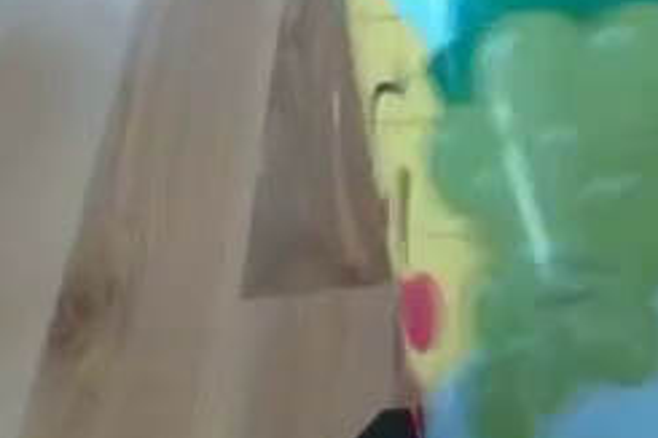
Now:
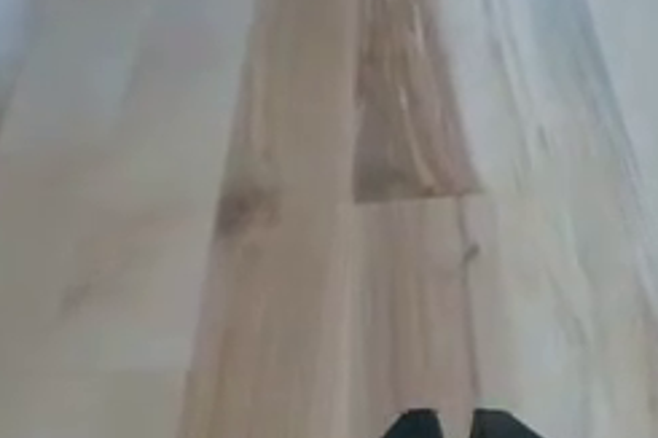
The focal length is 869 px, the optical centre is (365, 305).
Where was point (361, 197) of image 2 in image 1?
[252, 288]
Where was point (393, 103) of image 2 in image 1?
[319, 114]
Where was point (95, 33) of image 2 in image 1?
out of view
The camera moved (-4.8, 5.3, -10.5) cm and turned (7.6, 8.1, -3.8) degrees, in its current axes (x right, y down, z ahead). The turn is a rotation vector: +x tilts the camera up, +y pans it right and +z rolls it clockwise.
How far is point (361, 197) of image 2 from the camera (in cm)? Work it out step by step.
Same point in image 1: (252, 288)
Lens distortion: small
Corrected for the turn = (252, 288) rotated by (-7.6, -8.1, 3.8) degrees = (120, 393)
Parallax in x = 120 - 361 = -241 px
Pixels from centre = 120 - 365 = -245 px
Depth = (focal length × move right - pixels from centre × move ahead) / parallax = (869 × (-4.8) - (-245) × (-10.5)) / (-241) = (-4171.2 - 2572.5) / (-241) = -6743.7 / (-241) = 28.0 cm
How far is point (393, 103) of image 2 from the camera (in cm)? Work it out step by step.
Same point in image 1: (319, 114)
Lens distortion: small
Corrected for the turn = (319, 114) rotated by (-7.6, -8.1, 3.8) degrees = (205, 223)
Parallax in x = 205 - 393 = -188 px
Pixels from centre = 205 - 365 = -160 px
Depth = (focal length × move right - pixels from centre × move ahead) / parallax = (869 × (-4.8) - (-160) × (-10.5)) / (-188) = (-4171.2 - 1680) / (-188) = -5851.2 / (-188) = 31.1 cm
